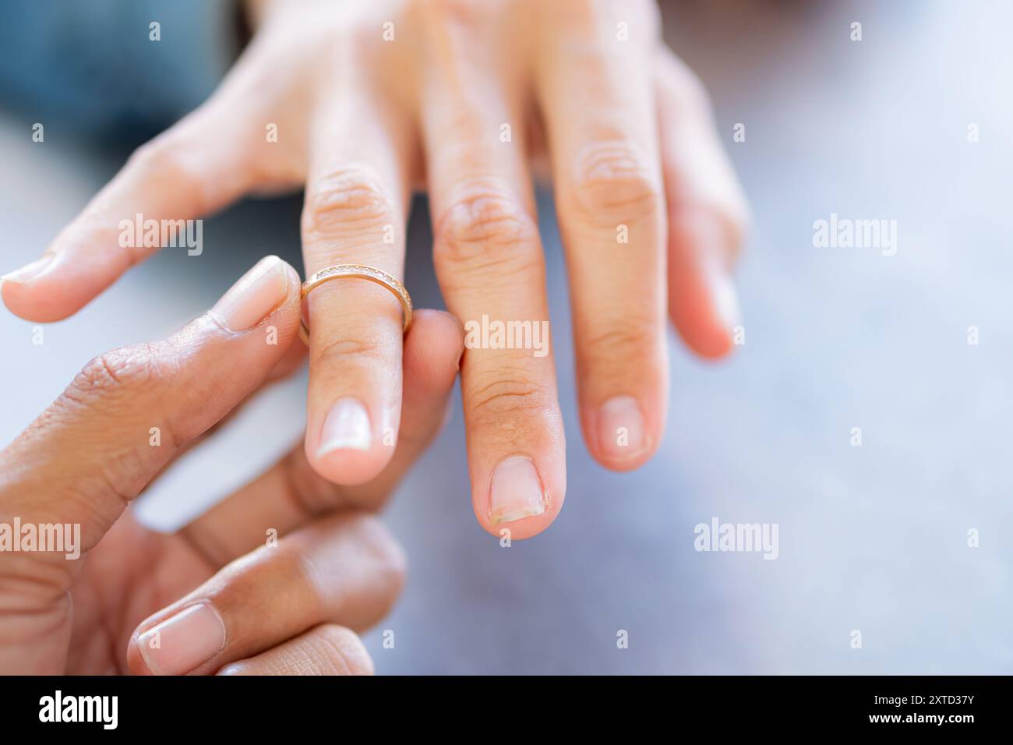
**What is the depth value of the gold ring @ (363, 276)? Measure in cm. Just the number.**
19.5

**How wide is the gold ring @ (363, 276) where the fingers would close on it? Measure in cm. Just the number.**
1.9

